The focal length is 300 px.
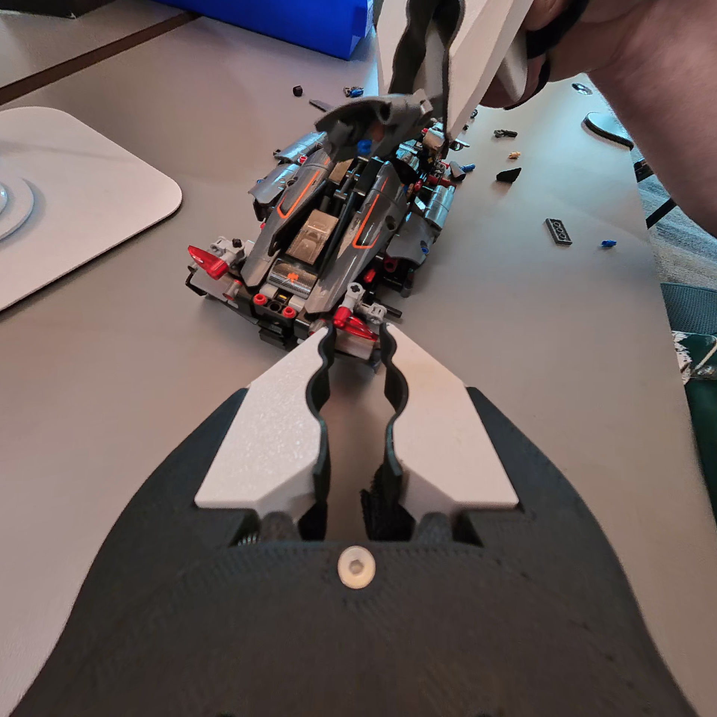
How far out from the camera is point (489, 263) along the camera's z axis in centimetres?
25.5

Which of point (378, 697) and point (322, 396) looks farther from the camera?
point (322, 396)

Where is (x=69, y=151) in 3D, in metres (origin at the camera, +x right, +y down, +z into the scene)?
(-0.218, -0.156, 0.227)

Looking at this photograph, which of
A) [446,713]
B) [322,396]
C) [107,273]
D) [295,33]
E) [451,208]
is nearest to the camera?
[446,713]

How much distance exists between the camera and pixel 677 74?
0.646 ft

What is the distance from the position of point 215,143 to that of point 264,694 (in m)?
0.35

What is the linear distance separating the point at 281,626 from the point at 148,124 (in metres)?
0.37

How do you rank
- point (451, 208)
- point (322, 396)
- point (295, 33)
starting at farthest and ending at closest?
point (295, 33)
point (451, 208)
point (322, 396)

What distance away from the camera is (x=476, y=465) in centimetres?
7.0

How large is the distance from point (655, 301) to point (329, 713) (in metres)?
0.36

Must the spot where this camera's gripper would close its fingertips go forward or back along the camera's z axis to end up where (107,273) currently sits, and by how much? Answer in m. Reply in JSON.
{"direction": "forward", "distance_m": 0.038}

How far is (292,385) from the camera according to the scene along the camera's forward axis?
0.09 meters

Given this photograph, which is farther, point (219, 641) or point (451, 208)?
point (451, 208)

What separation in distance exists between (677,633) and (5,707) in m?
0.28

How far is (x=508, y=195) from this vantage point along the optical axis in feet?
1.01

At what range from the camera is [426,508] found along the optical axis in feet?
0.22

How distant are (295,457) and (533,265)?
10.82 inches

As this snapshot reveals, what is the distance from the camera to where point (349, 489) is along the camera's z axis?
0.509 ft

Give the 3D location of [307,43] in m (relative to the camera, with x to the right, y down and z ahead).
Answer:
(-0.064, -0.398, 0.381)

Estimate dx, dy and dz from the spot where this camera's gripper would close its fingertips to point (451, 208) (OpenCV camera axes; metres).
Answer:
(0.087, -0.124, 0.129)

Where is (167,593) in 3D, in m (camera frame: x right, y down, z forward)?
(-0.029, 0.036, 0.046)

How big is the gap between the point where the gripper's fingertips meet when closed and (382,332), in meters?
0.03

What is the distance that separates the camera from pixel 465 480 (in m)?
0.07

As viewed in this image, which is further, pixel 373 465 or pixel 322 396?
pixel 373 465

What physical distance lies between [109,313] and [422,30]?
0.22 m

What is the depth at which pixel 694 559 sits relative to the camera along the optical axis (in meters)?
0.17

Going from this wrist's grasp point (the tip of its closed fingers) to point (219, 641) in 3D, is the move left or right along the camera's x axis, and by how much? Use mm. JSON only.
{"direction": "left", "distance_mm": 19}
